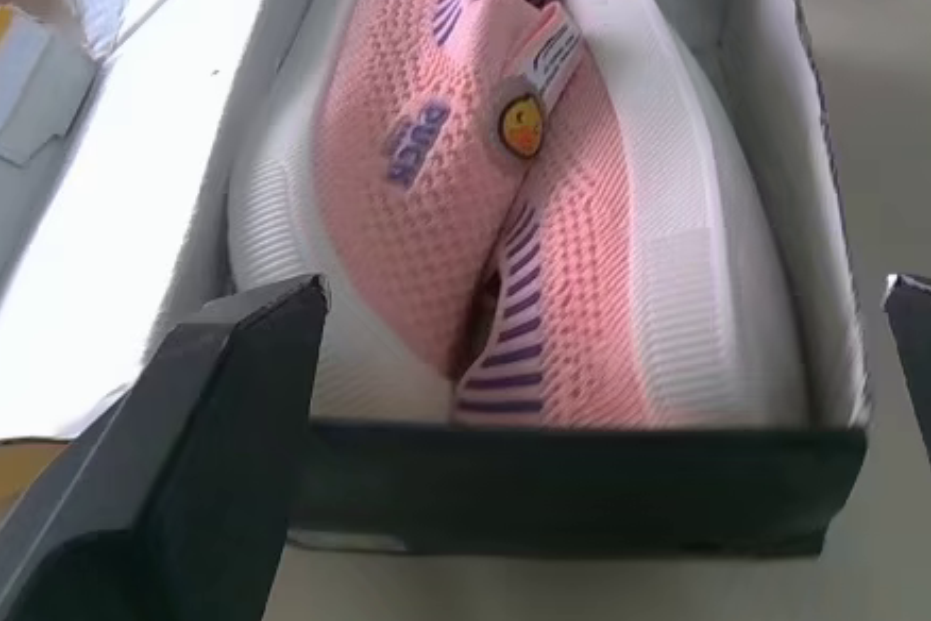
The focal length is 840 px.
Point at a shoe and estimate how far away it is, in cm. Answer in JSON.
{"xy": [392, 149], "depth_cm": 18.2}
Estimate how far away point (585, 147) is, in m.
0.18
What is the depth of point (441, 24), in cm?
19.9
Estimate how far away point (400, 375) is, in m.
0.16
